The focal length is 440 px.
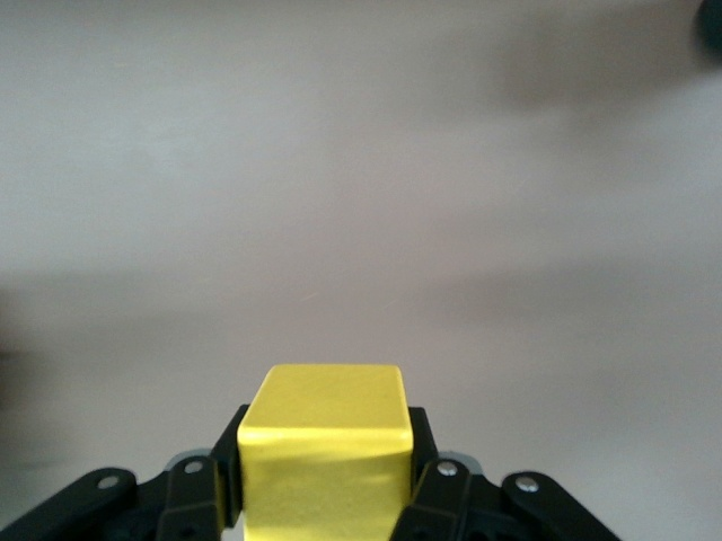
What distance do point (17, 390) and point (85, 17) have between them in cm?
47.7

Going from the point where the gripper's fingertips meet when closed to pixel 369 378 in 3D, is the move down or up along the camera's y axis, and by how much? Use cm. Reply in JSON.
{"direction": "up", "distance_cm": 2.3}

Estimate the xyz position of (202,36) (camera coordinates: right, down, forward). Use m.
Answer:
(-0.174, -0.255, 0.468)

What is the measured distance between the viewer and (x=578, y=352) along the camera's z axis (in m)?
0.55

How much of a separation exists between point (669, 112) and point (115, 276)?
67.5 cm

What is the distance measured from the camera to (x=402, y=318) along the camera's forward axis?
0.55m

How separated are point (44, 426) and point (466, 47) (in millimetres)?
723

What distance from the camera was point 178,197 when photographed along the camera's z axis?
1.679ft

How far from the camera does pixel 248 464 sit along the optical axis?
0.400 feet

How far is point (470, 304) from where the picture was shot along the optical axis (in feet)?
1.77

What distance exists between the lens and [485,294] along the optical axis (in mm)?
536

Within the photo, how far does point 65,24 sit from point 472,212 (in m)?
0.49

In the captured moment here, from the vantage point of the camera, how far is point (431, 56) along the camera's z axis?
0.47m

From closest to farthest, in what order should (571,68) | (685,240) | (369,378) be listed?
(369,378) < (571,68) < (685,240)

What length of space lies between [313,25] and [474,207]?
26.7 cm

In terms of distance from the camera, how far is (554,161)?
495 millimetres

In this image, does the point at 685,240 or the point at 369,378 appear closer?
the point at 369,378

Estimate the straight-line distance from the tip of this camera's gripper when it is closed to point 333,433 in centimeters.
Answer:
4.6

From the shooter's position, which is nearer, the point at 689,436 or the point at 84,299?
the point at 84,299

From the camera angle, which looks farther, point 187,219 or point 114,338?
point 114,338

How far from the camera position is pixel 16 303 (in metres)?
0.55

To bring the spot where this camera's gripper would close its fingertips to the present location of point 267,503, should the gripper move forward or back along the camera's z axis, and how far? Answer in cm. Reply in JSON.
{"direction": "back", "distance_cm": 4.1}

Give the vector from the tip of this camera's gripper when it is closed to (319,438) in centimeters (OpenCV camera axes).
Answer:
(-0.1, -1.4, -4.4)

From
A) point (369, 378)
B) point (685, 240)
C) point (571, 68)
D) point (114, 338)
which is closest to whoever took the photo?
point (369, 378)

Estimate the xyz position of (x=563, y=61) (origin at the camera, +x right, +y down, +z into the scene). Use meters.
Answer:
(0.216, -0.228, 0.468)

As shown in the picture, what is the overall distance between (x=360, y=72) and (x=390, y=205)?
149 millimetres

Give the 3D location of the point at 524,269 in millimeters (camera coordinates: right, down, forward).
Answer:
(194, -3, 527)
